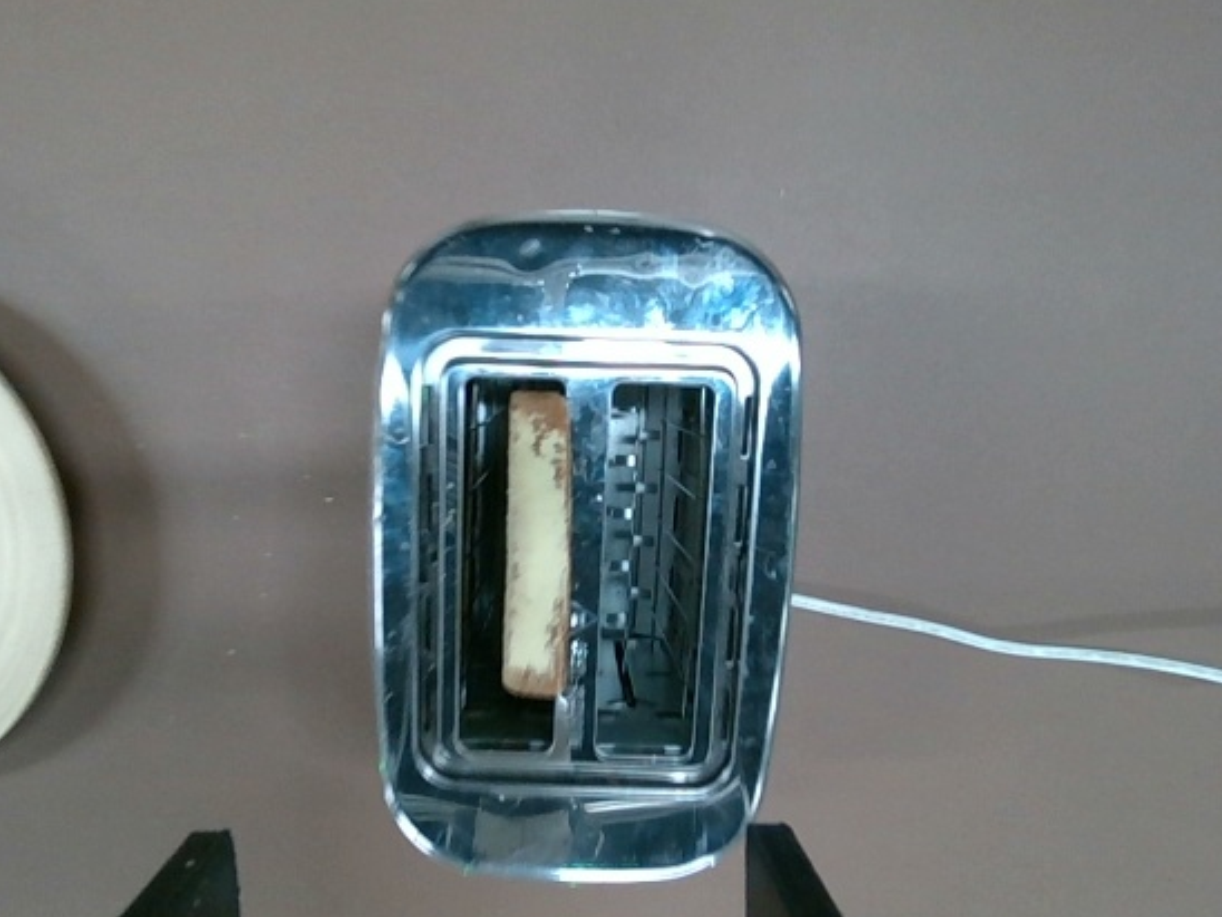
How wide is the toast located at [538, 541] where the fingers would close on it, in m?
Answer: It's about 0.020 m across.
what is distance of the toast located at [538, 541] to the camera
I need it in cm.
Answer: Close to 27.3 cm.
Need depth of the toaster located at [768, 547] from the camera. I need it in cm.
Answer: The depth is 31.4 cm.
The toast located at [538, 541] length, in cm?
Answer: Around 10.3 cm, longest side.
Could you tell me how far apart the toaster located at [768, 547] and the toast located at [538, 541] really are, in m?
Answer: Best guess: 0.092 m.
